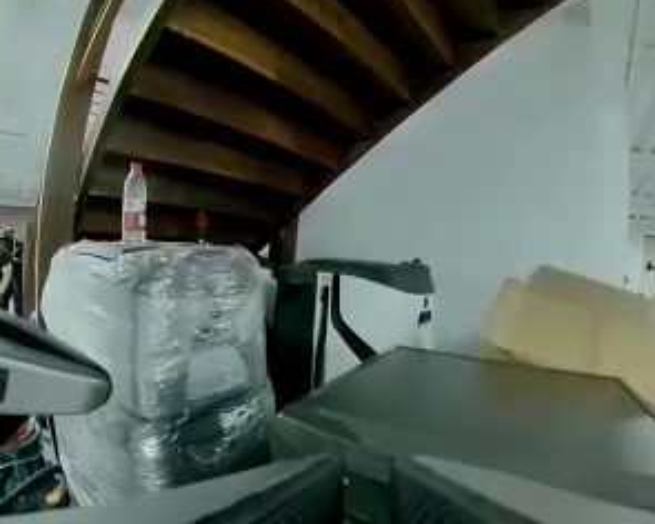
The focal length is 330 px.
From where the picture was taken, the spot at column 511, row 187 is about 1374 mm away.
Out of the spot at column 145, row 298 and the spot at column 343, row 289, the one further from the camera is the spot at column 343, row 289.
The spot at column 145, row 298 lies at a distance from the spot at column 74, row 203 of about 936 mm.
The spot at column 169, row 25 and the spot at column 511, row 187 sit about 1456 mm from each other.
